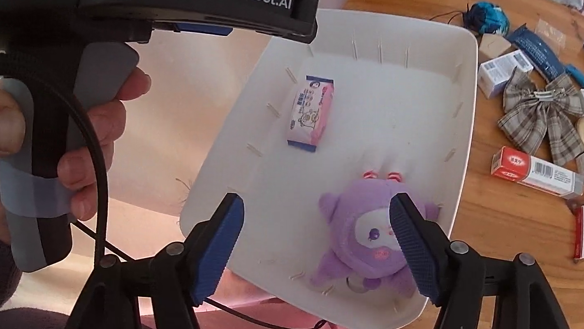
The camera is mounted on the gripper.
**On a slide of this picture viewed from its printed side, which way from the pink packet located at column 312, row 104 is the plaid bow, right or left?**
right

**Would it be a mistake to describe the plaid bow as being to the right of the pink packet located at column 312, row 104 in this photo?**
no

